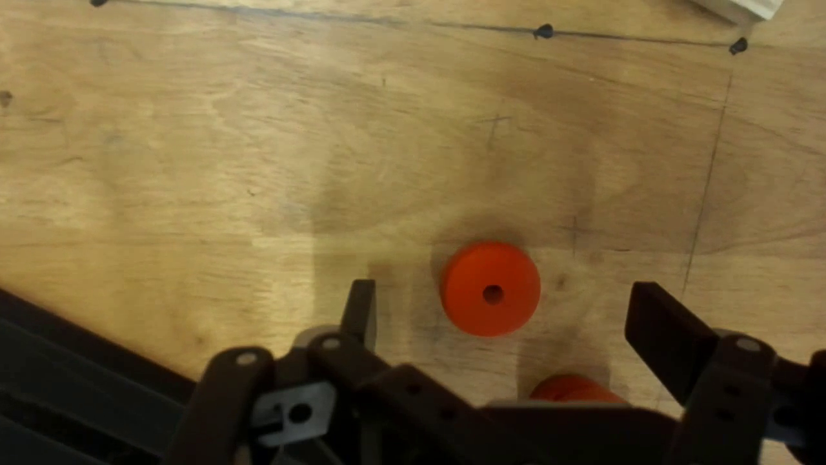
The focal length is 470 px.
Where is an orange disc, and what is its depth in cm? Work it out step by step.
Location: (492, 286)
Endpoints: (441, 289), (540, 289)
Size in pixels = 540 - 441 = 99 px
Real size ≈ 3.6 cm
Distance from the camera = focal length · real size / size in pixels = 470 · 3.6 / 99 = 17.1 cm
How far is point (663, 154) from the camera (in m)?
0.169
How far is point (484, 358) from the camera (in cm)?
18.8
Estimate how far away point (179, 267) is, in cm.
17.4
